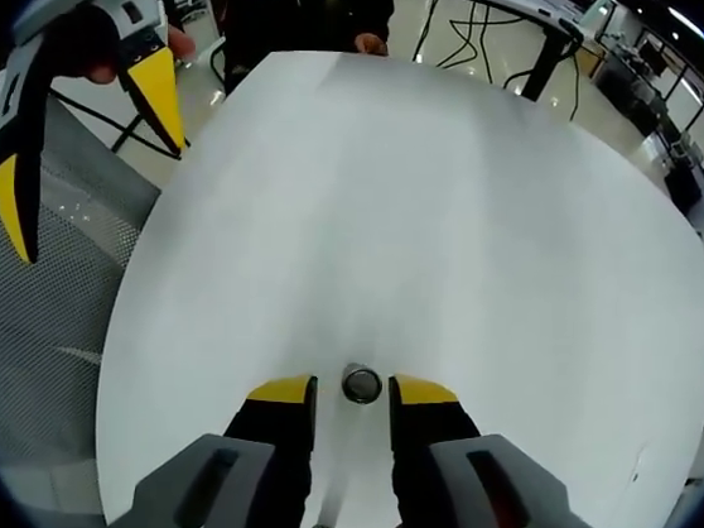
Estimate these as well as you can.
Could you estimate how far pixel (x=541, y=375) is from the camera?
146 mm
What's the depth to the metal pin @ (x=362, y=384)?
143 mm
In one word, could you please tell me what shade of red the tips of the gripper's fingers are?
Yellow
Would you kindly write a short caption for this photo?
Gripper poised around a small metal cylinder
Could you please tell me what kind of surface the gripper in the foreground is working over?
A plain white tabletop
